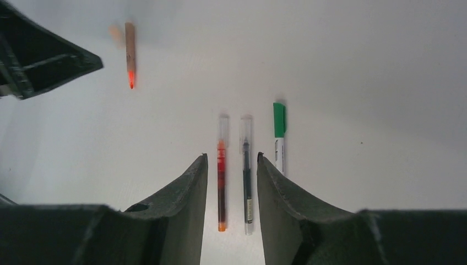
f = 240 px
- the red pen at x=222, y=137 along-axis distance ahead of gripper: 10.9 centimetres.
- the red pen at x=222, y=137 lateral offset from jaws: Left: 1.5 centimetres.
